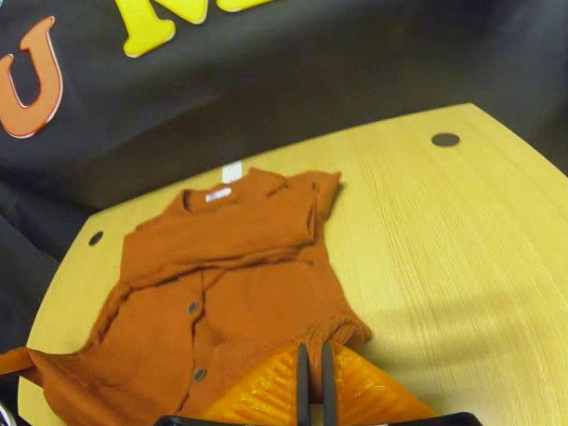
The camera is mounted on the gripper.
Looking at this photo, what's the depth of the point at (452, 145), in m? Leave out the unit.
0.482
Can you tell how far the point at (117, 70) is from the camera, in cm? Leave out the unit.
48.2
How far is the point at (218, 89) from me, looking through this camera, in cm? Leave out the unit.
53.8
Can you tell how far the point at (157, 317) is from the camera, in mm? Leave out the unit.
394
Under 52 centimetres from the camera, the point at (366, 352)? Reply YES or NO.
YES.
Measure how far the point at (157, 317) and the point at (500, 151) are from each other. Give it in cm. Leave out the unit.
65.5
